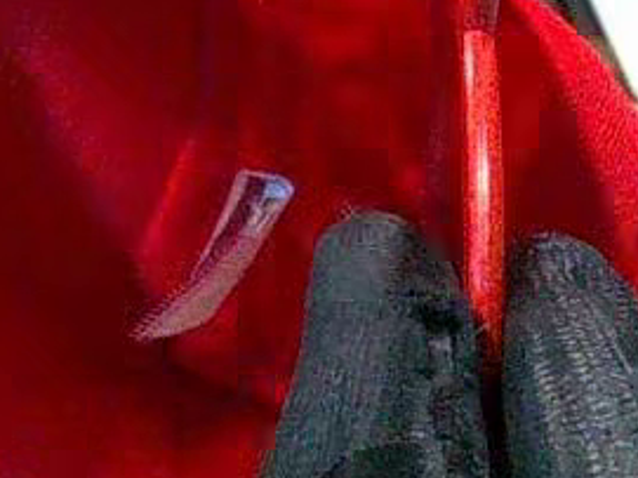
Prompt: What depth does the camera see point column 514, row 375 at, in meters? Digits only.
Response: 0.073

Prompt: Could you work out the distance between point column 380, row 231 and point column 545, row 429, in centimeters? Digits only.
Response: 2.5

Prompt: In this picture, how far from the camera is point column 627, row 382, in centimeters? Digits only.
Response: 6.7

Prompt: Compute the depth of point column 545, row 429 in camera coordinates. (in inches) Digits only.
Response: 2.6

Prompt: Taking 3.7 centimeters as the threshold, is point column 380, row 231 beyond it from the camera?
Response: Yes

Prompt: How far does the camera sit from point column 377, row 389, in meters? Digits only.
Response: 0.066

